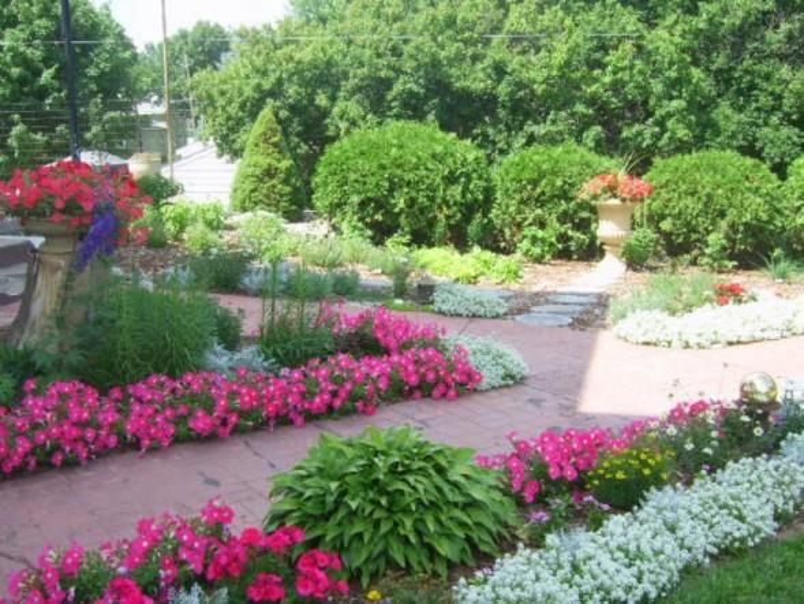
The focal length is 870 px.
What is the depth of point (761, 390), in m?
4.074
